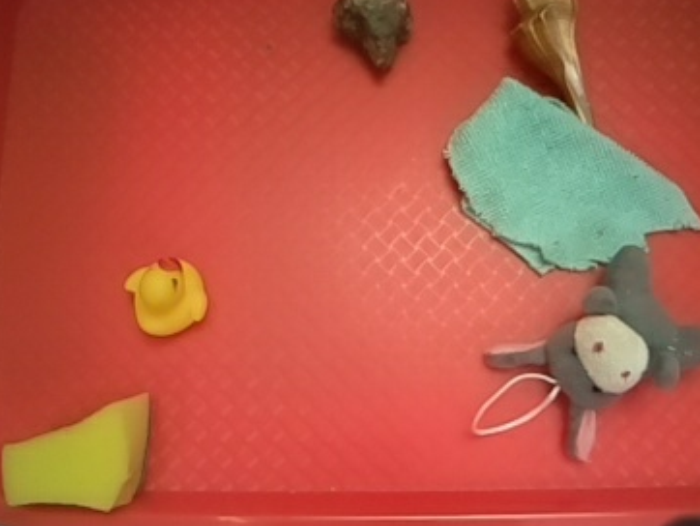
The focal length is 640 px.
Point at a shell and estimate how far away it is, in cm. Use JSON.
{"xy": [550, 20], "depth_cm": 27.7}
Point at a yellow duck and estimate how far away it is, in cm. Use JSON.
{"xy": [165, 294], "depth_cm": 27.7}
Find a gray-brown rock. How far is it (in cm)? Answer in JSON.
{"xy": [374, 24], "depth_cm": 27.7}
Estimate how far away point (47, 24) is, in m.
0.296
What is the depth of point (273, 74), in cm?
29.6
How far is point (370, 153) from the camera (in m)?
0.295
